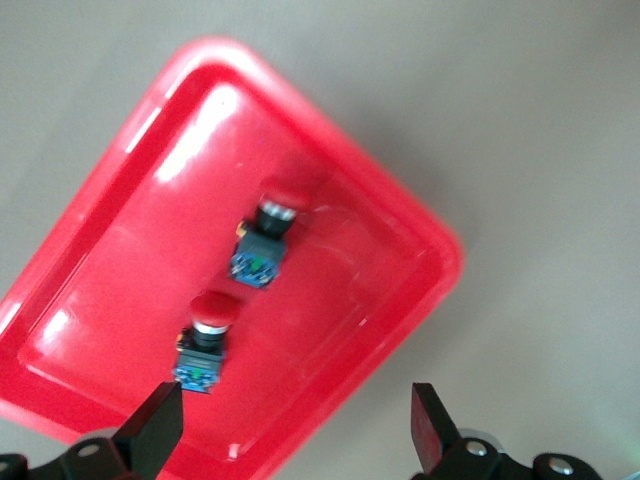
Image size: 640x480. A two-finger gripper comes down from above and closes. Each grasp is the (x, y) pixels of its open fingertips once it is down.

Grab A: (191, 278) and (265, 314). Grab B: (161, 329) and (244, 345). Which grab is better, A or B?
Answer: B

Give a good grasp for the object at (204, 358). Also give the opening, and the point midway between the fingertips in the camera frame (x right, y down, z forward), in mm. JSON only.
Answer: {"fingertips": [[168, 325], [240, 343]], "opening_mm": 60, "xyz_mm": [-98, 75, 320]}

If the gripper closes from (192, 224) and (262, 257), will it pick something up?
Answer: No

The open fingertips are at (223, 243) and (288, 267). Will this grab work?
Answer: Yes

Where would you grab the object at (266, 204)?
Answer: [[227, 213], [298, 244]]

